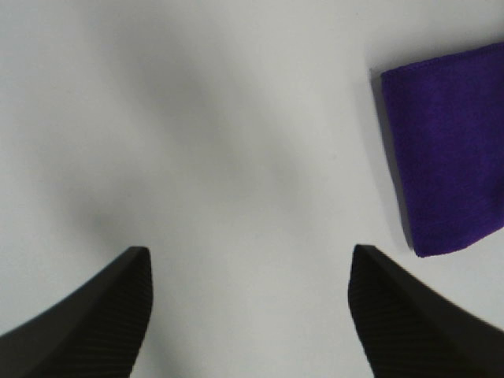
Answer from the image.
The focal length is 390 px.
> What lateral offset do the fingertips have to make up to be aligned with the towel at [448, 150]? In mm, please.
137 to the right
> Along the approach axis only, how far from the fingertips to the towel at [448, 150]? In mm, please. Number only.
151
